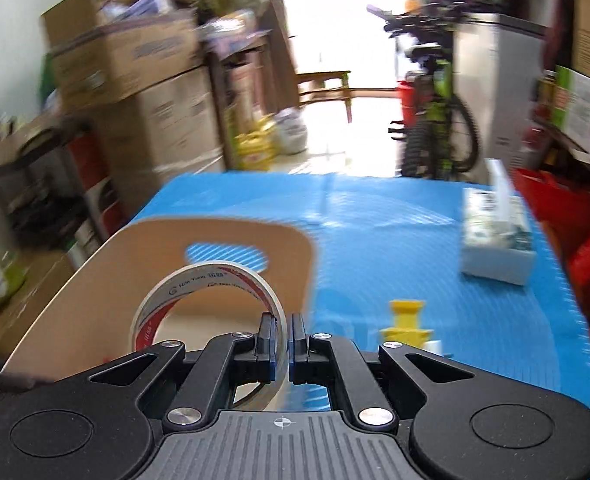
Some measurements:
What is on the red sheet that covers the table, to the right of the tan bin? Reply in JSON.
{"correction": "the sheet covering the table is blue, not red", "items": ["a small yellow object", "a tissue box"]}
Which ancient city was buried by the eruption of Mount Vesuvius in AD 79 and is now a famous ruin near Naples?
It was the Roman city of Pompeii.
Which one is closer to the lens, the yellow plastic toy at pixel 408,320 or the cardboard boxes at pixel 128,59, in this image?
the yellow plastic toy
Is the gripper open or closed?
Nearly closed, around the tape roll's edge
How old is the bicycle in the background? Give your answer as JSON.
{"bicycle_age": null, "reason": "the photo can't show how old the bicycle is"}
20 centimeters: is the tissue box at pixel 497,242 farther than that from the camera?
yes
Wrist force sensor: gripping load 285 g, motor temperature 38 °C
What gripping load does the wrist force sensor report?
285 g
